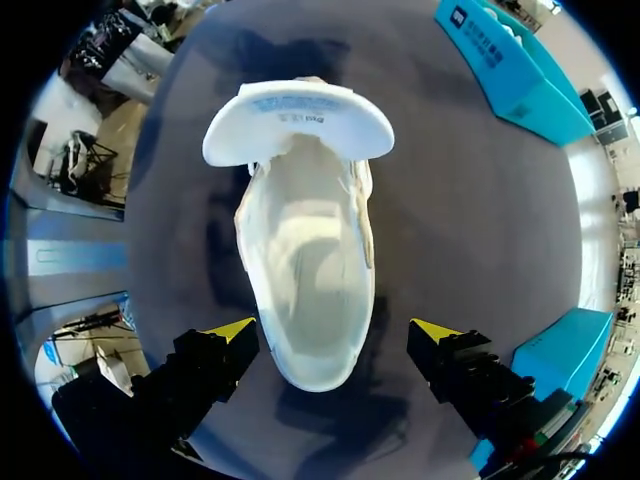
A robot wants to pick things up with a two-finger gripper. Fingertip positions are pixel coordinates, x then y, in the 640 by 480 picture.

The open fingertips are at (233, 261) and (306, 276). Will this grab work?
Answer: Yes

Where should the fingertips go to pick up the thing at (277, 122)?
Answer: [[372, 171], [387, 112]]

